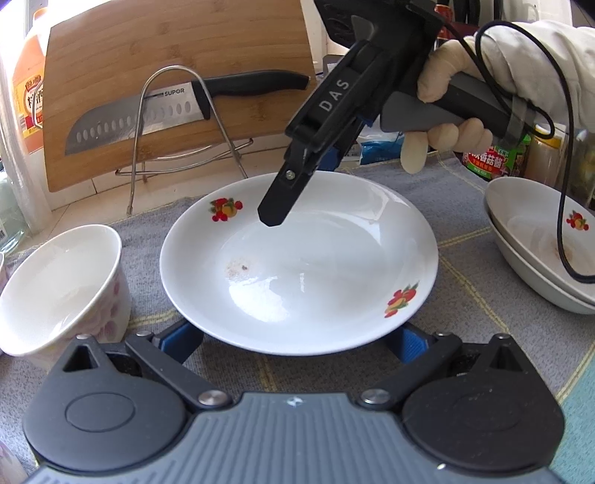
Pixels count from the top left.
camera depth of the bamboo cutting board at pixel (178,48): 233 mm.
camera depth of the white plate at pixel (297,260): 185 mm.
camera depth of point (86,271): 160 mm.
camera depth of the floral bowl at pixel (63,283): 151 mm.
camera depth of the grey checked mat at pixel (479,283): 170 mm.
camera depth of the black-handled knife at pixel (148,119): 244 mm.
